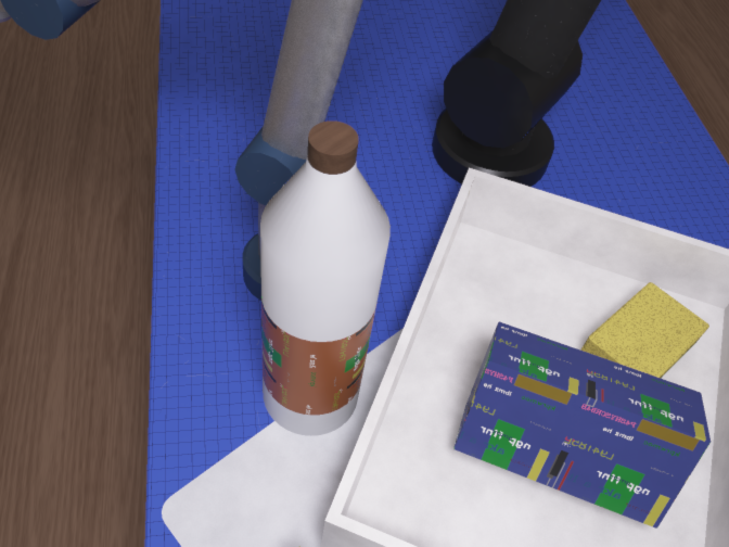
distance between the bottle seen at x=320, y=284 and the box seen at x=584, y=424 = 251 mm.
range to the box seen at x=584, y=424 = 593 mm.
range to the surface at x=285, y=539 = 604 mm.
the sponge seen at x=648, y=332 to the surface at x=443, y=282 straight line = 200 mm.
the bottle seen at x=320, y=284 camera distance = 486 mm.
